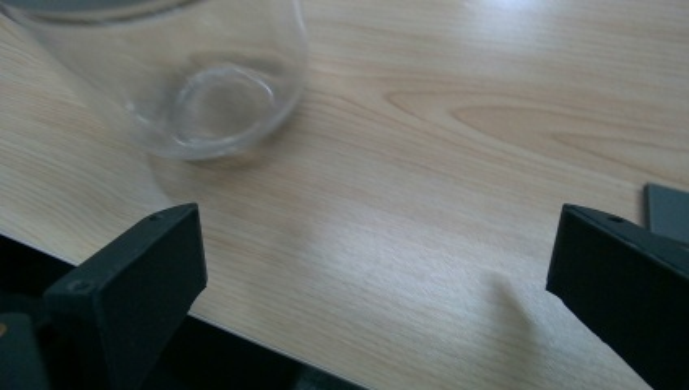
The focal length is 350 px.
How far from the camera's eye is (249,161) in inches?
5.40

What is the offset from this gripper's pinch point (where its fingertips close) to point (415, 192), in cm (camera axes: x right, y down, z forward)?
(1.6, -0.7, 1.3)

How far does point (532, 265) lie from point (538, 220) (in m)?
0.02

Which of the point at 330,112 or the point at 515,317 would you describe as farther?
the point at 330,112

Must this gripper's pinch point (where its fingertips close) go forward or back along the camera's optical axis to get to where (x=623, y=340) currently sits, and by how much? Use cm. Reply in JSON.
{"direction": "back", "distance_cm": 4.3}

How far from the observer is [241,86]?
6.20 inches

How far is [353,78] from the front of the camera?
157 mm

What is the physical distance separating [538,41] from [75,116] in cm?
21.3

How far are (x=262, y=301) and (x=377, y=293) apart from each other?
0.117 ft

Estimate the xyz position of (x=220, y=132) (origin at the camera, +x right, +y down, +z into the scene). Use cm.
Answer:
(-5.1, -2.5, 14.4)

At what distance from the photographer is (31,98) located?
16.4 centimetres

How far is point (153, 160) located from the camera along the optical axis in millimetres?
141

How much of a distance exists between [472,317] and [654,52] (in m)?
0.15

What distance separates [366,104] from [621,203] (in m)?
0.10

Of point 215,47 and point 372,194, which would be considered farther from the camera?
point 215,47

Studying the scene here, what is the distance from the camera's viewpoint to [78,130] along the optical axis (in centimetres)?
15.2

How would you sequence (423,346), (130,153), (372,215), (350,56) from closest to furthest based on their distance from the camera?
(423,346) < (372,215) < (130,153) < (350,56)

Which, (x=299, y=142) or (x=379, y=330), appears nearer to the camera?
(x=379, y=330)

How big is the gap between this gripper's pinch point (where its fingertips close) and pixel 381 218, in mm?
10

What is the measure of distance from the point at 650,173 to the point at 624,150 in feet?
0.04

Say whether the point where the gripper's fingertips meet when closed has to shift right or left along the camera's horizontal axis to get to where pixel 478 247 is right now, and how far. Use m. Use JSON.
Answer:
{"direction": "right", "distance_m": 0.035}

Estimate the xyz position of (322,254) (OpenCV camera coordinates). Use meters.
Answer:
(-0.007, 0.020, 0.116)

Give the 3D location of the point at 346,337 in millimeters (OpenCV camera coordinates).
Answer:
(1, 41, 103)

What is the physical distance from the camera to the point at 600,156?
128 mm

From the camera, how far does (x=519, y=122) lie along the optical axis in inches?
5.46

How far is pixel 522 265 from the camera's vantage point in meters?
0.11

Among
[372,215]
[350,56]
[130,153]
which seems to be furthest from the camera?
[350,56]
